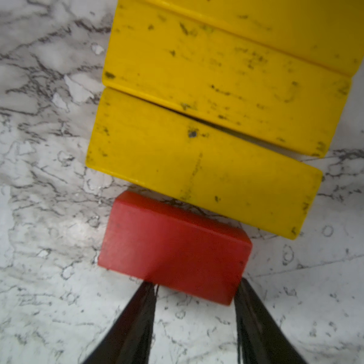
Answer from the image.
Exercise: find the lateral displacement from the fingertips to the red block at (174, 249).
Left 0.010 m.
